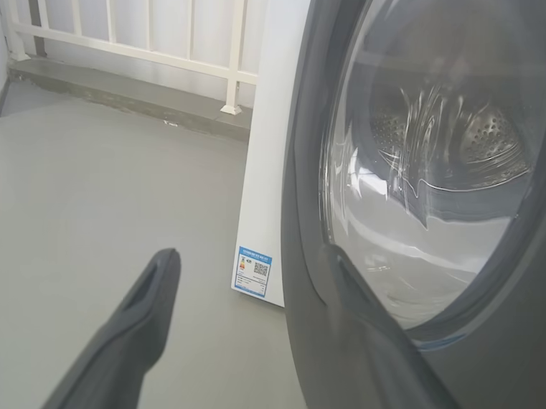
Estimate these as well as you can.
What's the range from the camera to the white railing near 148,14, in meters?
Roughly 1.295 m.

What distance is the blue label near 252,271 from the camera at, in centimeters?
65.6 cm from the camera.

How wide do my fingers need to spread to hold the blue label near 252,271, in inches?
Approximately 2.6 in.

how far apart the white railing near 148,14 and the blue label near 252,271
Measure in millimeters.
Best guess: 1099 mm.

